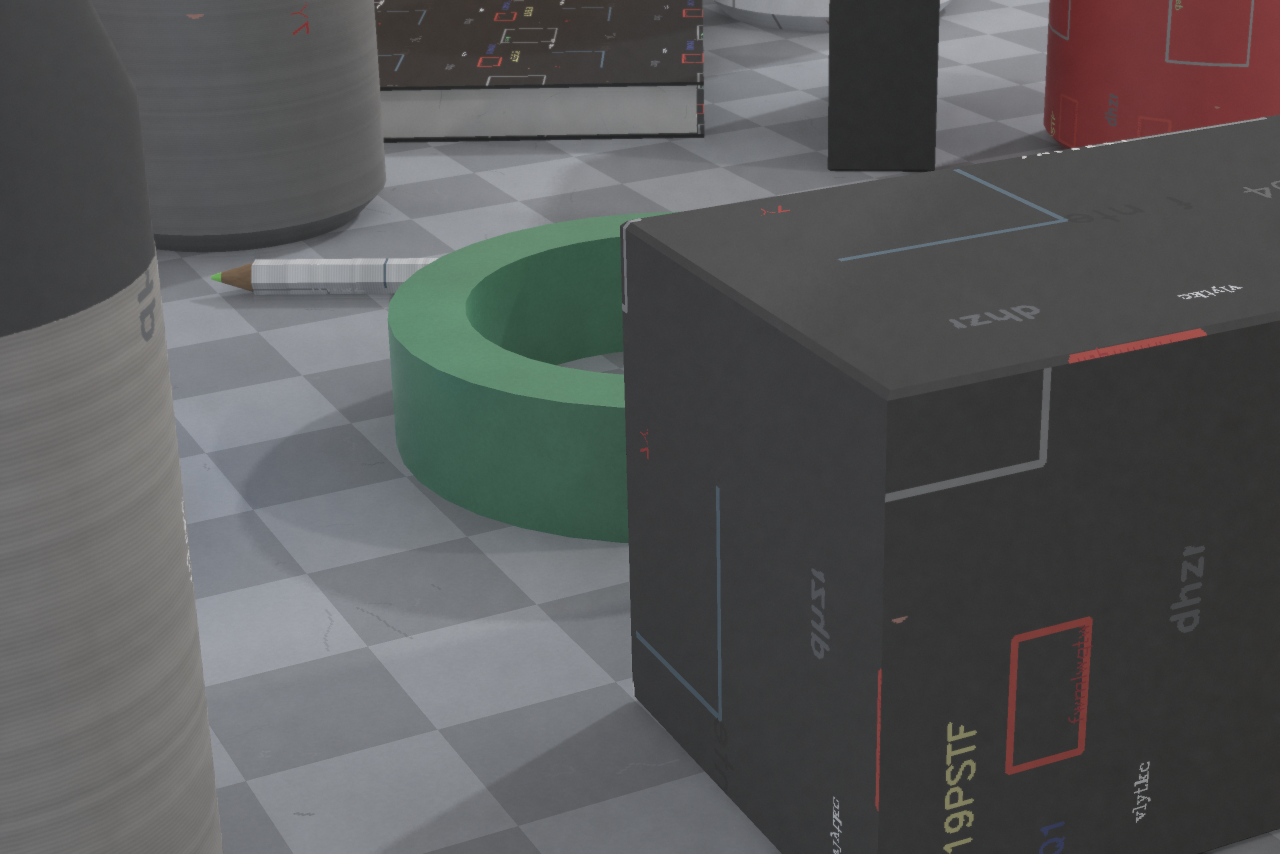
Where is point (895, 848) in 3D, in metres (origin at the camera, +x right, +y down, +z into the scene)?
(0.029, 0.049, 0.260)

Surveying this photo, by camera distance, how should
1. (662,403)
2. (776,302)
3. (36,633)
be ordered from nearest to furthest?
(36,633)
(776,302)
(662,403)

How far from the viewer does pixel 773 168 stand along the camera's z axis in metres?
0.56

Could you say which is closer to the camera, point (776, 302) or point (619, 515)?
point (776, 302)

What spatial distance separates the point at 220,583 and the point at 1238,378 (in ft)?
0.56

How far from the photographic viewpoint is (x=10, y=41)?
0.645ft

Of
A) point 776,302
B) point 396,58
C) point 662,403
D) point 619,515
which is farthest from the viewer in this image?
point 396,58

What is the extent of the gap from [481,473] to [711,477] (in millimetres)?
101

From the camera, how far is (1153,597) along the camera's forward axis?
0.26m

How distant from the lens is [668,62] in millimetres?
607

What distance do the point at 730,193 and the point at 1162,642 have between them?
29.5cm

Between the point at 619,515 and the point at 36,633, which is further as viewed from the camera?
the point at 619,515

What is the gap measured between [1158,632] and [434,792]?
0.322 feet

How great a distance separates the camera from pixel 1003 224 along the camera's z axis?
0.947 ft

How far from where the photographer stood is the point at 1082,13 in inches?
21.27

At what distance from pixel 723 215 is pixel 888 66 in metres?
0.27

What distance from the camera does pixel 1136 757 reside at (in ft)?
0.89

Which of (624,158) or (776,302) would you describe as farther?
(624,158)

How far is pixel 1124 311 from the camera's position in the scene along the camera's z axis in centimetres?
25.8

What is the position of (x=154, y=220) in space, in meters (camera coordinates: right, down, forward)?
(-0.109, -0.046, 0.507)

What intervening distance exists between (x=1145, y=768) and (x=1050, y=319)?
0.189ft

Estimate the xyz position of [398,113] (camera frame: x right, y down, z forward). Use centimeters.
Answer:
(-6.3, -8.2, 59.4)

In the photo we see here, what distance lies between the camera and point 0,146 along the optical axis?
0.639 feet
